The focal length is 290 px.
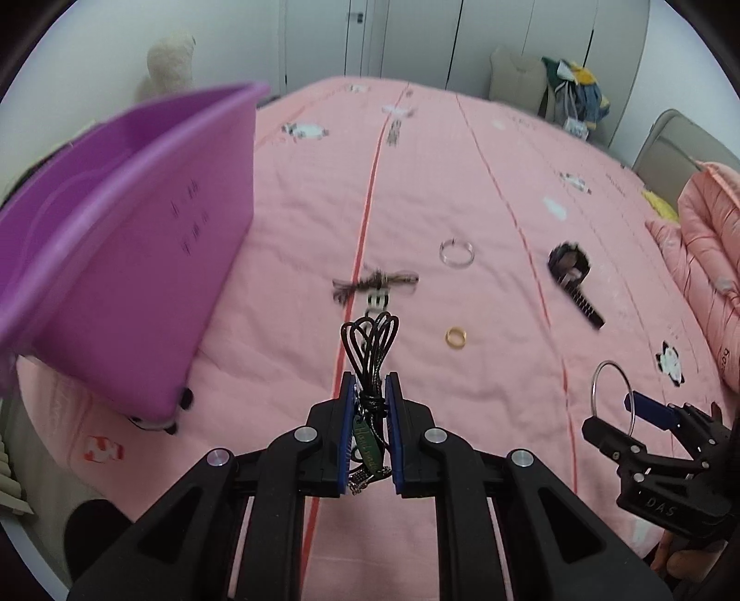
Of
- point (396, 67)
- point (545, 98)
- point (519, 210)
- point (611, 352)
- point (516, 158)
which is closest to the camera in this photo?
point (611, 352)

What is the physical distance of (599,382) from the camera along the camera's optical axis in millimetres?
255

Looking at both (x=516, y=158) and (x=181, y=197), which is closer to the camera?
(x=181, y=197)

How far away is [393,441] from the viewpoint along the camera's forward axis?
0.080m

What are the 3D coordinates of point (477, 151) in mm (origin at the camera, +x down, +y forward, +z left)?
(-390, 588, -265)

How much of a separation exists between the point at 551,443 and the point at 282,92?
3383 millimetres

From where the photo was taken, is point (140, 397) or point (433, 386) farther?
point (433, 386)

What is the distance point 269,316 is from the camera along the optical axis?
26.7 cm

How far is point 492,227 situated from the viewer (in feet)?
1.311

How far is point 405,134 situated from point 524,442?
2.172 ft

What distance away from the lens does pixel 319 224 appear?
1.159ft

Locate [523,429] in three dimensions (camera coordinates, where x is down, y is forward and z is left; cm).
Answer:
(11.3, 22.3, -14.5)

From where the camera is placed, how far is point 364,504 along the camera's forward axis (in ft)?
0.580

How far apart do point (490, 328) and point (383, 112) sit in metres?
0.726

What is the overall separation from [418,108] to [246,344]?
3.013 feet

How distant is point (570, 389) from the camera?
0.817 ft

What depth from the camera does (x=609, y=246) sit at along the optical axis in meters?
0.443
